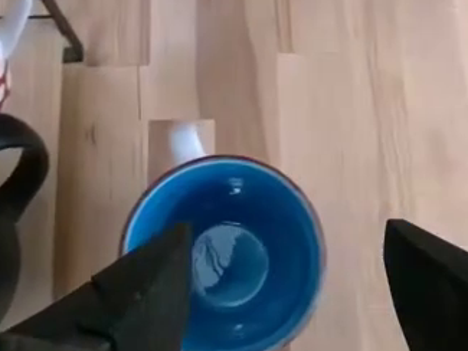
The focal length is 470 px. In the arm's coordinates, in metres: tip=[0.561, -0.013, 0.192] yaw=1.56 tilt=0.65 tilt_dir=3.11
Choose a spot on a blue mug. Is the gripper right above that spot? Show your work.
Blue mug: at (226, 259)
Going straight down, the gripper lands at: (264, 277)
Offset right in the image ≈ -0.022 m
Offset up in the image ≈ 0.011 m
Image right, in the arm's axes = (cos(yaw), sin(yaw)) = (cos(1.56), sin(1.56)) = (0.011, 1.000)
Image up, in the arm's axes = (-sin(yaw), cos(yaw)) = (-1.000, 0.011)
Move = offset right × image right + offset up × image up = -0.022 × (0.011, 1.000) + 0.011 × (-1.000, 0.011) = (-0.011, -0.022) m
Target = tip + move = (0.561, -0.013) + (-0.011, -0.022) = (0.550, -0.035) m
Distance to move = √((-0.011)² + (-0.022)²) = 0.025 m
Lined up (within 0.02 m)? 0.025 ≥ 0.02, so no
